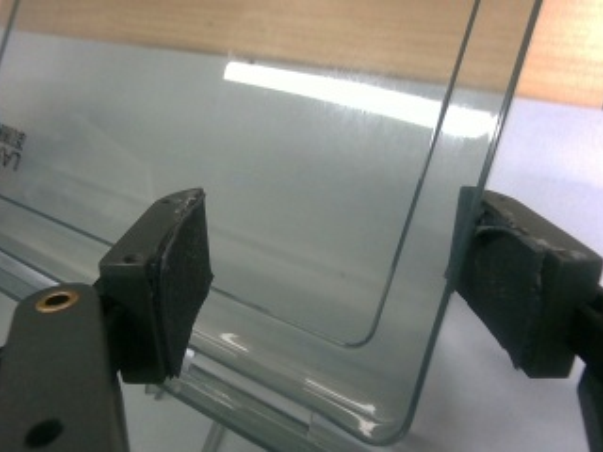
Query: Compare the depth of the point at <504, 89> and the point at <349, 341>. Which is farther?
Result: The more distant is the point at <504, 89>.
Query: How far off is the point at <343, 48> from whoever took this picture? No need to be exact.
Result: It's roughly 19 centimetres from the lens.
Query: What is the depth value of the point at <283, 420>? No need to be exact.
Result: Somewhere near 12 centimetres.
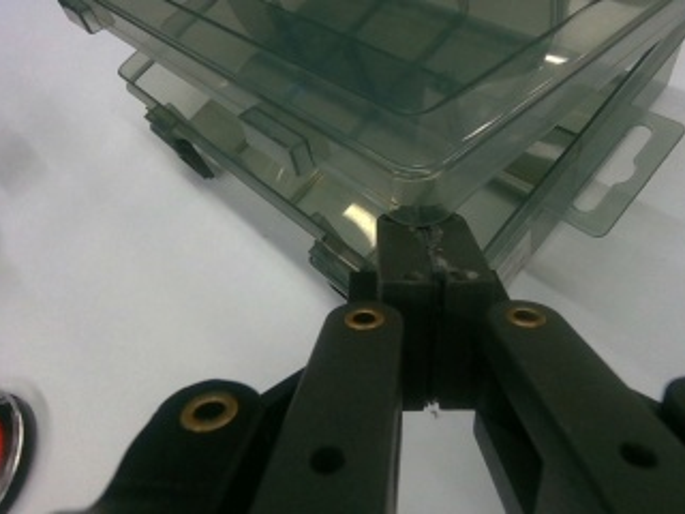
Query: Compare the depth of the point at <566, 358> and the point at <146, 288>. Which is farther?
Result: The more distant is the point at <146, 288>.
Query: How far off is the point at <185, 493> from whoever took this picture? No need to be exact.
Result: It's roughly 5 centimetres from the lens.
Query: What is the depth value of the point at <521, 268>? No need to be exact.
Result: Somewhere near 16 centimetres.
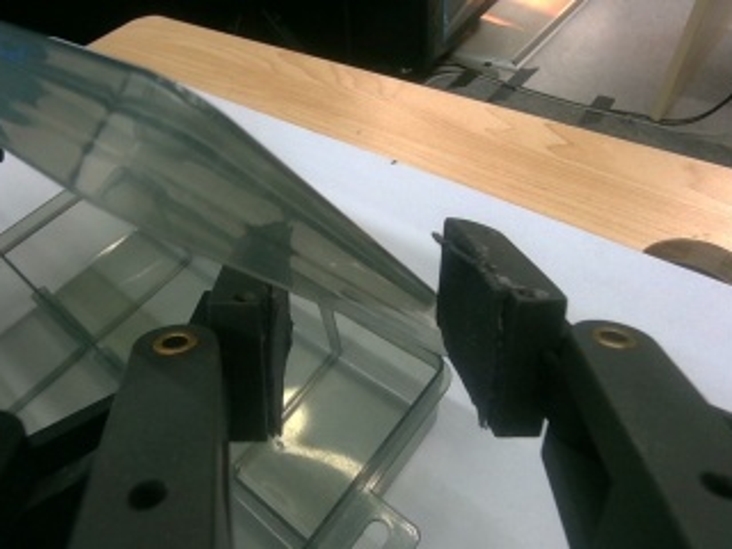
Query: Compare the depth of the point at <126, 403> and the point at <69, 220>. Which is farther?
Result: The more distant is the point at <69, 220>.
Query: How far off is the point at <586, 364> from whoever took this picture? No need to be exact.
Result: It's roughly 7 centimetres from the lens.
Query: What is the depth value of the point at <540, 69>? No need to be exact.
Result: Somewhere near 159 centimetres.
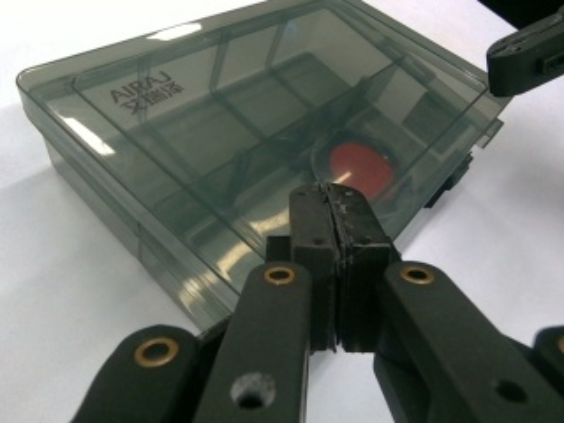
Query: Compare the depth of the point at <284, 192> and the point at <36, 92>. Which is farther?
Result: The more distant is the point at <284, 192>.
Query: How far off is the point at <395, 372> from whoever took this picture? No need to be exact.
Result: It's roughly 7 centimetres from the lens.
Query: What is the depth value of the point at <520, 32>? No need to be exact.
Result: Somewhere near 19 centimetres.
